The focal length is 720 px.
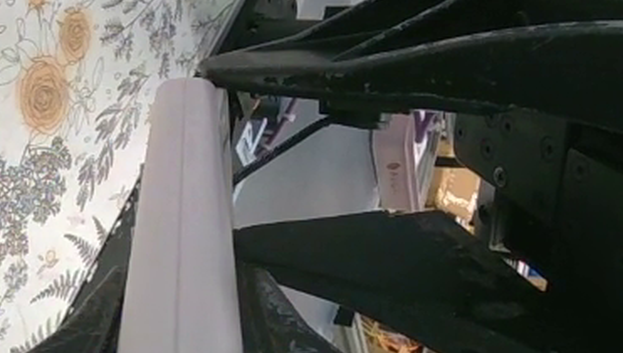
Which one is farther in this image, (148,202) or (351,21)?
(351,21)

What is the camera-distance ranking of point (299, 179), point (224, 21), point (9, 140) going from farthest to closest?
1. point (299, 179)
2. point (224, 21)
3. point (9, 140)

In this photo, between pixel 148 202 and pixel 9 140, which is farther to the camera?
pixel 9 140

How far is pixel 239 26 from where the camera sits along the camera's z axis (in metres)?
0.579

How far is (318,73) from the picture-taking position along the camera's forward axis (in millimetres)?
176

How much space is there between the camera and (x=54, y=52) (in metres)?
0.378

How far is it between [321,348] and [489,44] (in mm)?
83

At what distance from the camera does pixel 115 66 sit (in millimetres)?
432

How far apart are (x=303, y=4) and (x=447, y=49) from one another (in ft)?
1.854

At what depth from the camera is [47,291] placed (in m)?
0.393

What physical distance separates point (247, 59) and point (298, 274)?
60 millimetres

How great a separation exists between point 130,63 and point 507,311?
32.5 centimetres

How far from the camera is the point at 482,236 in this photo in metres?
0.233

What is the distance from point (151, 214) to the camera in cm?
11.9

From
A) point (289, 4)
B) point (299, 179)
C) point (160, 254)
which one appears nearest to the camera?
point (160, 254)

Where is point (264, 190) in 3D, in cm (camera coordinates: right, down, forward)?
(-4.6, 1.4, 68.2)

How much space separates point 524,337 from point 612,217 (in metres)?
0.034

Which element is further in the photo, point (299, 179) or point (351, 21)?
point (299, 179)

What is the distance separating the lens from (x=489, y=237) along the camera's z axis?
0.231 meters

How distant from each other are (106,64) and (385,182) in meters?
0.713

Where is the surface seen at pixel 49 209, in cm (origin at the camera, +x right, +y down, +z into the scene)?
(-14.7, 1.8, 38.8)

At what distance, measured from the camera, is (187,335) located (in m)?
0.090

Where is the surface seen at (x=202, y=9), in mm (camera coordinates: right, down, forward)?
(-82, -123, 530)
